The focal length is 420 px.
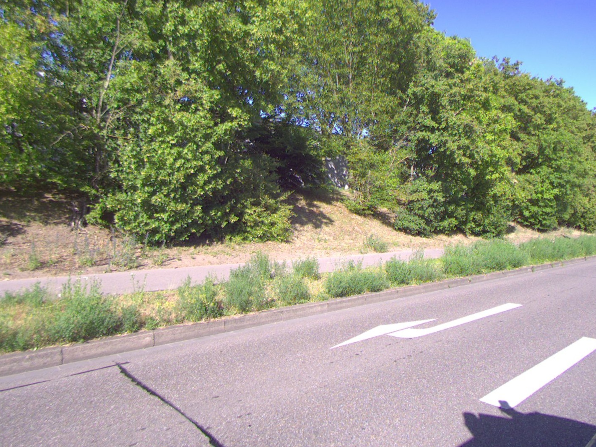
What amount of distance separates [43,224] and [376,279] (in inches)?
309

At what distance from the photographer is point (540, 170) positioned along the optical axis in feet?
91.9

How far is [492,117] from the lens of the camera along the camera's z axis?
59.9 feet

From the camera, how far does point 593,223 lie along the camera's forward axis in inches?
1390

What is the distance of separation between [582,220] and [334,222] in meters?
28.4

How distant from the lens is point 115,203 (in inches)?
377

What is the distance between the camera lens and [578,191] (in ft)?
95.1

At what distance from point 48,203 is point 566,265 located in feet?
53.8

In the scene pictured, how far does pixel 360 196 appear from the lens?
19031 mm

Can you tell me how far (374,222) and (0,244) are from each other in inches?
531

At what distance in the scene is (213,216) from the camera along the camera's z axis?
36.9ft

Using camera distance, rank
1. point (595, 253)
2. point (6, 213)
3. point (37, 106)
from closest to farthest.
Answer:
point (6, 213) → point (37, 106) → point (595, 253)

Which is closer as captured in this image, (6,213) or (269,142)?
(6,213)

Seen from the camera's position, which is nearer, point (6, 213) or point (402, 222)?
point (6, 213)

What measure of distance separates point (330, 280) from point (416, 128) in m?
13.3

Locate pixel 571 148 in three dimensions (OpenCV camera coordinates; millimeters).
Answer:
(17737, -4690, 27506)

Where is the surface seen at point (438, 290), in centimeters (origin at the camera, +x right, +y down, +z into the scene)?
(304, 140, 915)

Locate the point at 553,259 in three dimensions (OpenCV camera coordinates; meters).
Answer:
(8.71, 1.19, 14.53)

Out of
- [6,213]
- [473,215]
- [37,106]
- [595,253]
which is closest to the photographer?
[6,213]

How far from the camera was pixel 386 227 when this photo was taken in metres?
18.2

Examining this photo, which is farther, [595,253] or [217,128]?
[595,253]

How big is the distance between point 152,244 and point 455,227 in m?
16.4

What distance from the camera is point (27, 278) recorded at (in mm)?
7368
